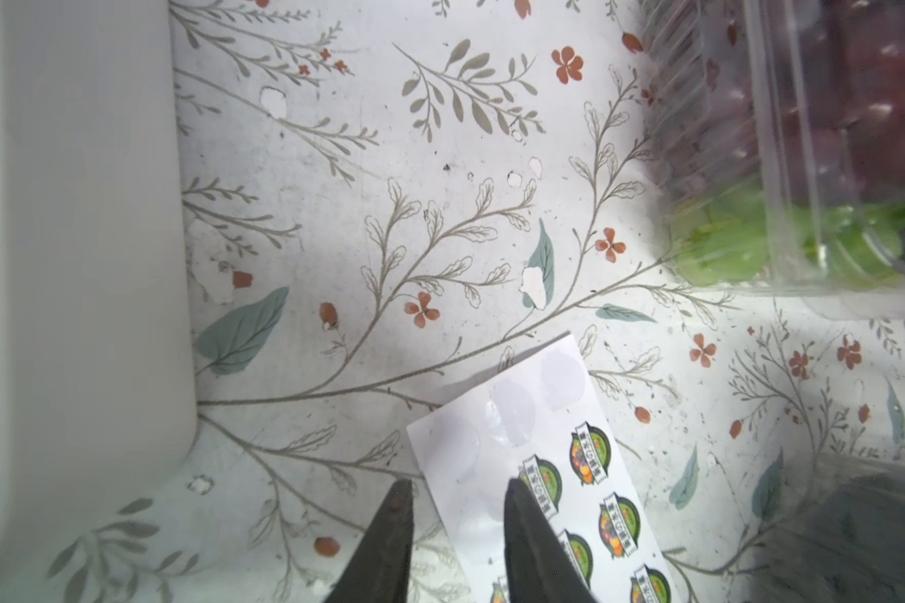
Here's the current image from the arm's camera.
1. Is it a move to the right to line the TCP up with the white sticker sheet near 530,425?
Yes
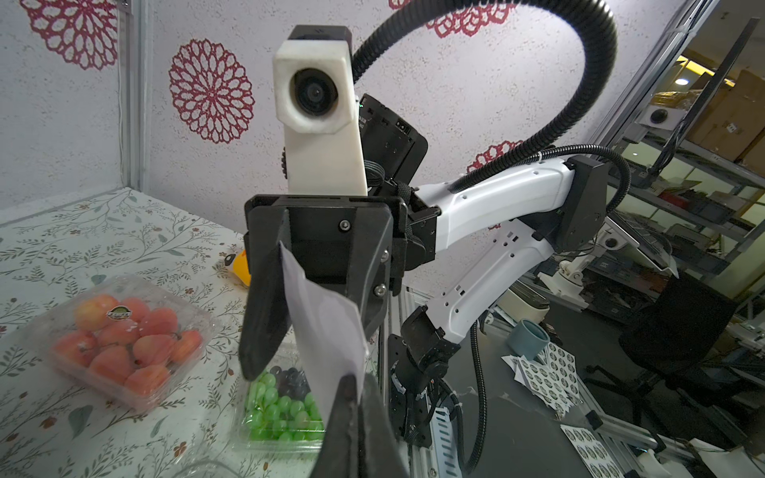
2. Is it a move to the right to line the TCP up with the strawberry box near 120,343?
No
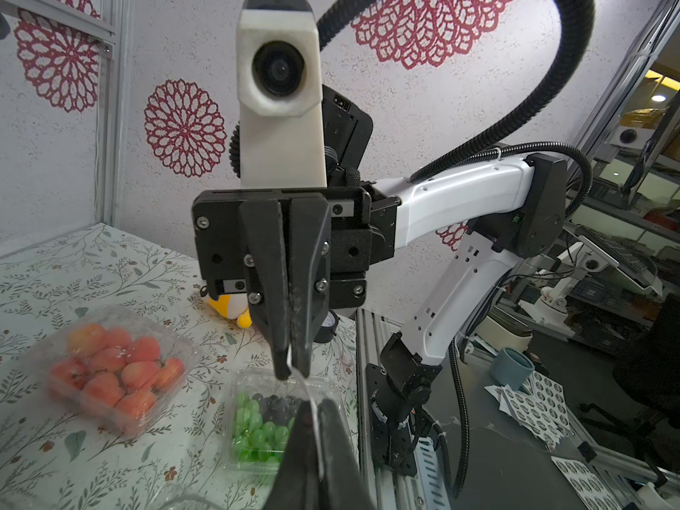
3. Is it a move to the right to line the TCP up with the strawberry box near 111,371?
No
